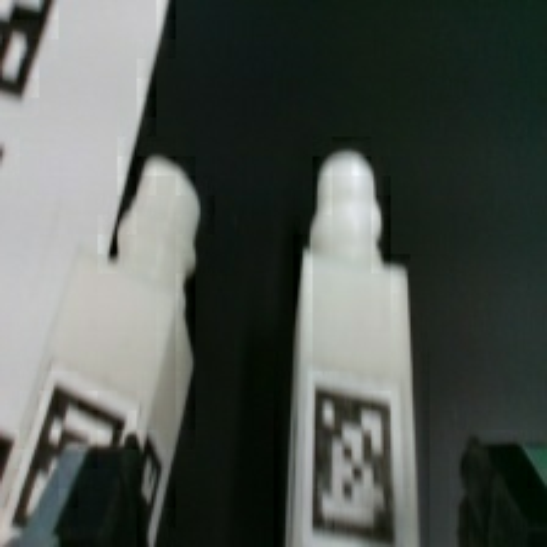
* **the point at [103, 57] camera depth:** 16.5 cm.
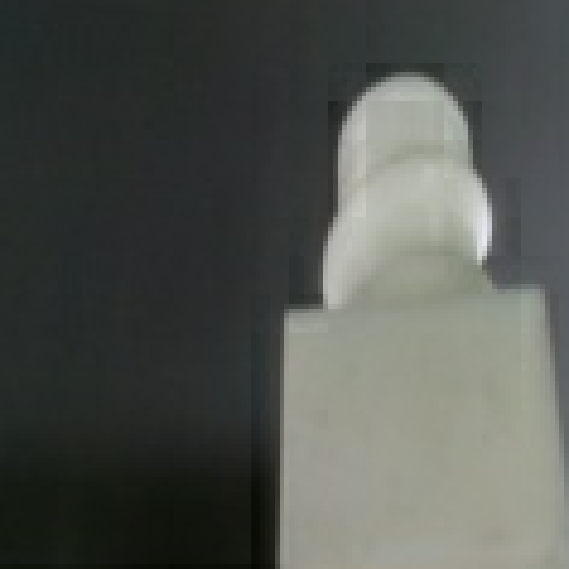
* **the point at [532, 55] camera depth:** 17.4 cm.
